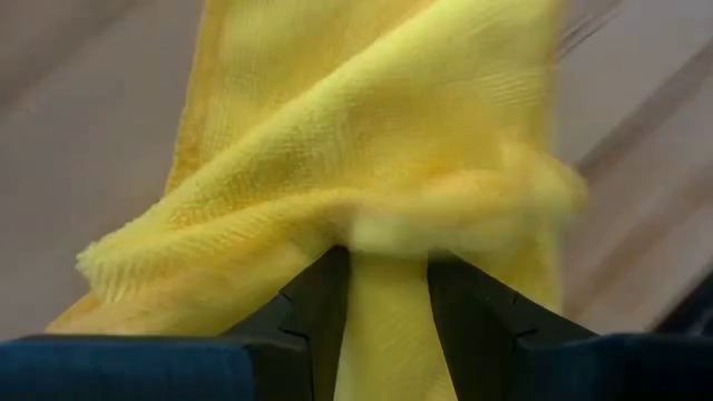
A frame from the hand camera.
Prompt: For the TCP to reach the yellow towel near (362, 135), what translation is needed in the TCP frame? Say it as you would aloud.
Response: left: one centimetre; up: four centimetres; forward: zero centimetres

